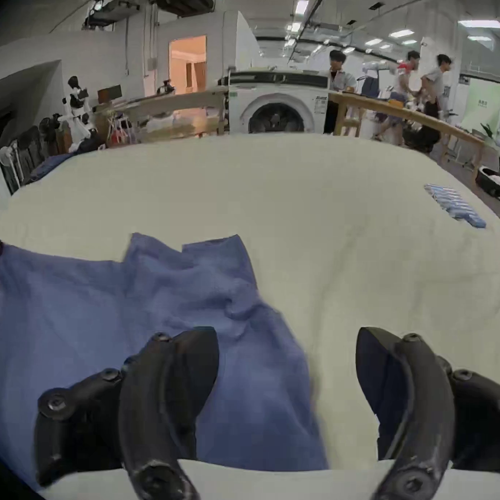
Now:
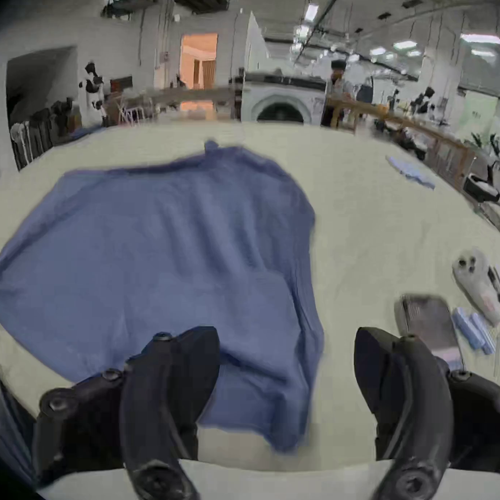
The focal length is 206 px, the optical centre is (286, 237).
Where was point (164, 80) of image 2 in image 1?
[154, 87]
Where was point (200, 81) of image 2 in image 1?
[194, 84]
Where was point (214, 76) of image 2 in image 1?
[206, 78]
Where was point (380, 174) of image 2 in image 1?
[428, 223]
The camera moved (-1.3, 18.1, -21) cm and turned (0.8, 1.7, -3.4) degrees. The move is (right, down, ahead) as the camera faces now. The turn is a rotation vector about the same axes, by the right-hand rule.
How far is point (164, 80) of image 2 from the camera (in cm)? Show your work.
In image 1: (154, 87)
Lens distortion: too large to triangulate
Depth ≈ 420.6 cm
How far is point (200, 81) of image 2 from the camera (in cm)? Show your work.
In image 1: (194, 84)
Lens distortion: too large to triangulate
Depth ≈ 481.6 cm
